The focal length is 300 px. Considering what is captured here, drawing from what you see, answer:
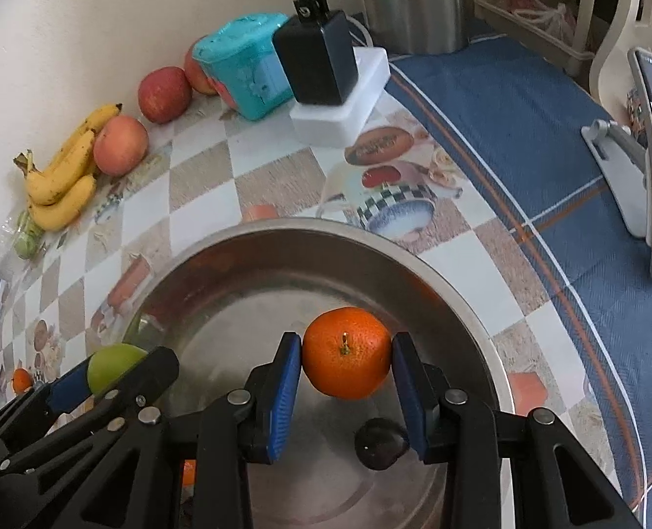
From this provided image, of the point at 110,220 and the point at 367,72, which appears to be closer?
the point at 367,72

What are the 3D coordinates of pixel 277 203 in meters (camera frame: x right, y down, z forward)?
(-0.035, -0.044, 0.210)

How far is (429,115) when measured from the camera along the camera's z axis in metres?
0.213

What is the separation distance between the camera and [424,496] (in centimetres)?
11.5

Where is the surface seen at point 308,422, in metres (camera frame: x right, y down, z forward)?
(-0.011, 0.087, 0.149)

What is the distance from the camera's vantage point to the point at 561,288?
138 mm

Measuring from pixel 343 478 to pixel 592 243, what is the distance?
212 mm

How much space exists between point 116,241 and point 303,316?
0.712 feet

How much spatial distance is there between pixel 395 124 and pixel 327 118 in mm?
58

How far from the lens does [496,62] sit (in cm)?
22.9

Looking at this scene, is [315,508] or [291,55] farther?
[291,55]

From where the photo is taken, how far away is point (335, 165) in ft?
0.701

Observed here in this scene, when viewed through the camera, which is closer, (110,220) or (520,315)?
(520,315)

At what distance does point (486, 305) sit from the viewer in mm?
148

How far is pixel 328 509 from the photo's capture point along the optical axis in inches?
4.94

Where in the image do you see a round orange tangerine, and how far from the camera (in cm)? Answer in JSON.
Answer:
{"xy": [347, 352], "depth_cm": 11.2}

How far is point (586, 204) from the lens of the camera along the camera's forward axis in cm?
15.1

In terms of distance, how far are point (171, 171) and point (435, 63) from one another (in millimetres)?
290
